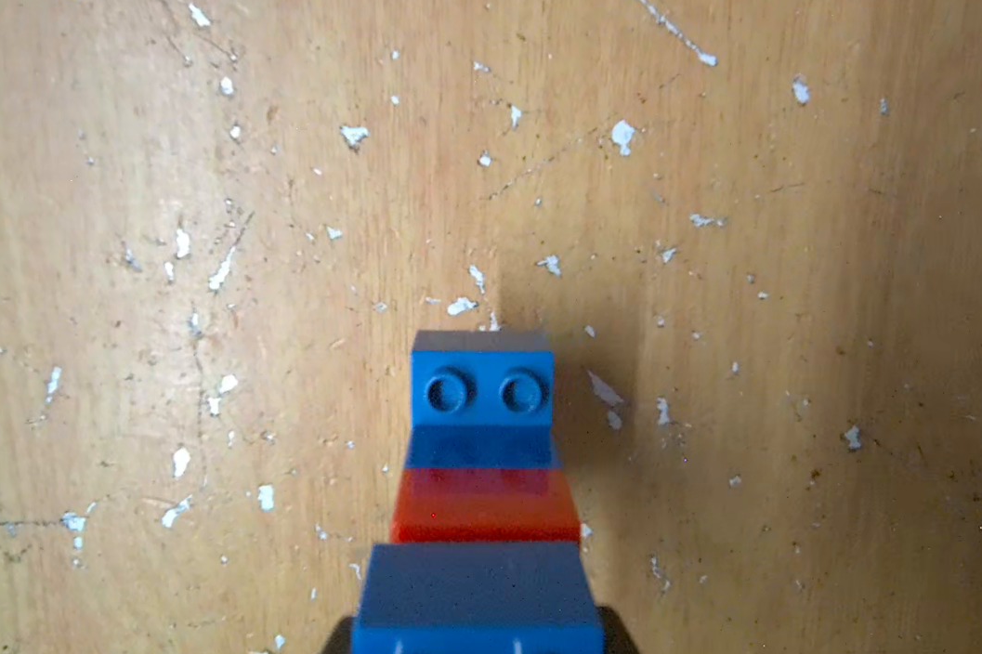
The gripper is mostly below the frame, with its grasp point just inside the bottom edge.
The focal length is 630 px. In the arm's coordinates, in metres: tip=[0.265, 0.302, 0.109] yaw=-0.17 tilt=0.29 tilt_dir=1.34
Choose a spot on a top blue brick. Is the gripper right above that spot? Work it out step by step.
Top blue brick: pixel (485, 376)
Going straight down, the gripper lands at: (460, 648)
Error right in the picture ≈ 0.006 m
Error up in the picture ≈ 0.026 m
Picture right, in the arm's axes = (cos(yaw), sin(yaw)) = (cos(-0.17), sin(-0.17)) = (0.986, -0.169)
Picture up, in the arm's axes = (-sin(yaw), cos(yaw)) = (0.169, 0.986)
Move = error right × picture right + error up × picture up = 0.006 × (0.986, -0.169) + 0.026 × (0.169, 0.986) = (0.010, 0.025) m
New position = tip + move = (0.265, 0.302) + (0.010, 0.025) = (0.275, 0.327) m
Length of the move = √(0.010² + 0.025²) = 0.027 m
Lined up (within 0.02 m)? 0.027 ≥ 0.02, so no
